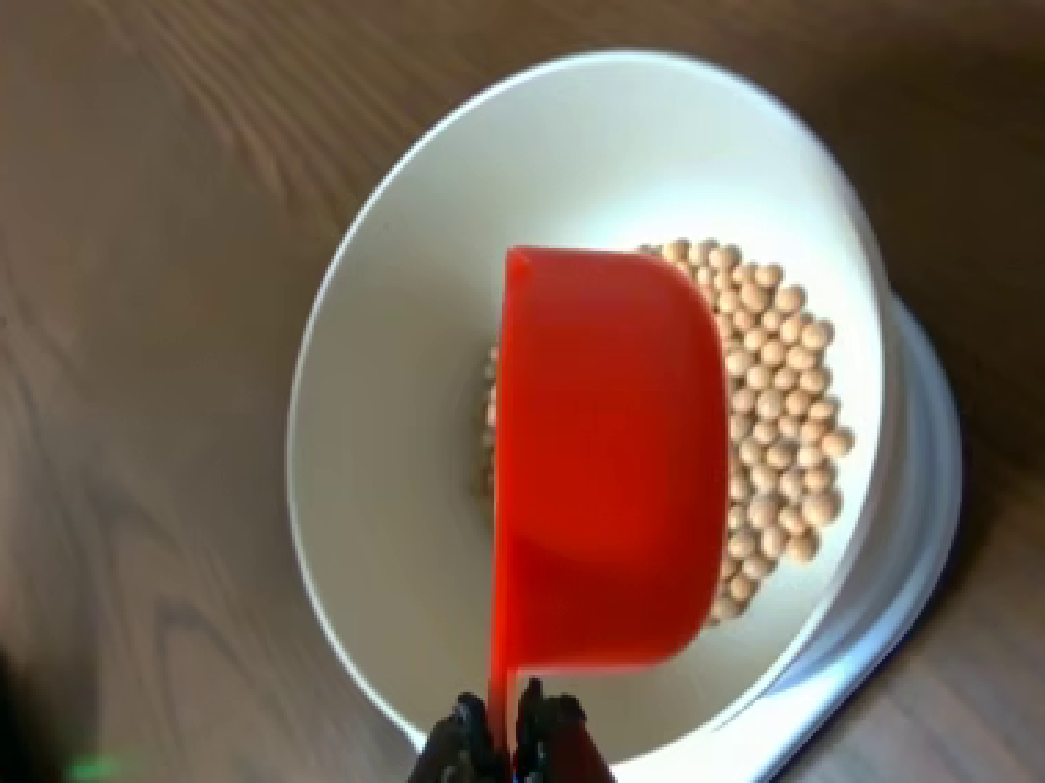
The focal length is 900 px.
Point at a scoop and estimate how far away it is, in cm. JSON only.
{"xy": [610, 357], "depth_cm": 10.0}
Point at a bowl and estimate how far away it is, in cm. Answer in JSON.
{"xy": [621, 150], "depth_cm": 23.2}
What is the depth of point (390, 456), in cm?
27.6
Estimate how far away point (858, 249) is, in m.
0.16
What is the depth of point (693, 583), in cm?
10.0
